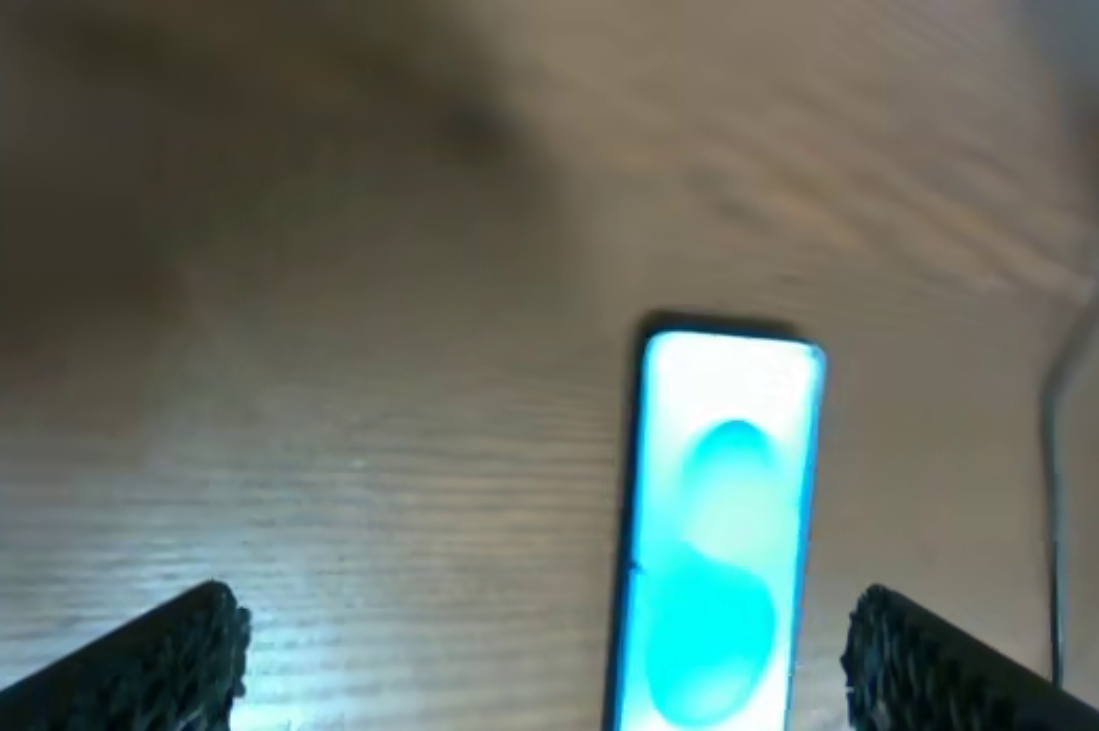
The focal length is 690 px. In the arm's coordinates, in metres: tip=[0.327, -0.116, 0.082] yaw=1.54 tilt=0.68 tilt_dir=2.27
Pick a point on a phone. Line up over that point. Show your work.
Phone: pixel (728, 379)
Going straight down, the gripper lands at: (361, 506)
Offset right in the image ≈ 0.116 m
Offset up in the image ≈ 0.033 m
Image right, in the arm's axes = (cos(yaw), sin(yaw)) = (cos(1.54), sin(1.54)) = (0.031, 1.000)
Image up, in the arm's axes = (-sin(yaw), cos(yaw)) = (-1.000, 0.031)
Move = offset right · image right + offset up · image up = 0.116 · (0.031, 1.000) + 0.033 · (-1.000, 0.031) = (-0.029, 0.117) m
New position = tip + move = (0.327, -0.116) + (-0.029, 0.117) = (0.298, 0.001) m
Length of the move = √((-0.029)² + 0.117²) = 0.121 m
Lined up to begin with (within 0.02 m)? 0.121 ≥ 0.02, so no
